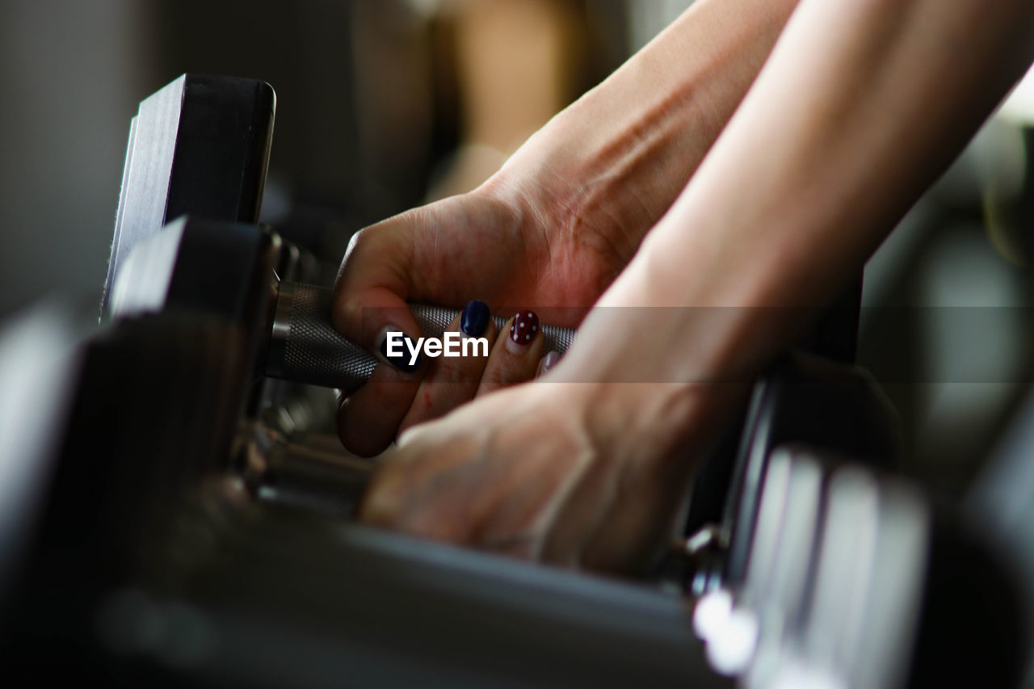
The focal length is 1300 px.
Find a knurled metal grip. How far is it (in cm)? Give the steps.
Location: (340, 355)
Edge pixels: (270, 341), (574, 334)
Size in the image = √((574 − 270)² + (341 − 334)²) = 304 px
Physical size ≈ 10.5 cm
Depth = focal length × physical size ÷ size in the image = 1300 × 10.5 ÷ 304 = 44.9 cm
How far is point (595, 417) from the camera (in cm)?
35.5
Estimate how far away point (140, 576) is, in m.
0.26
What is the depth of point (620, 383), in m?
0.36
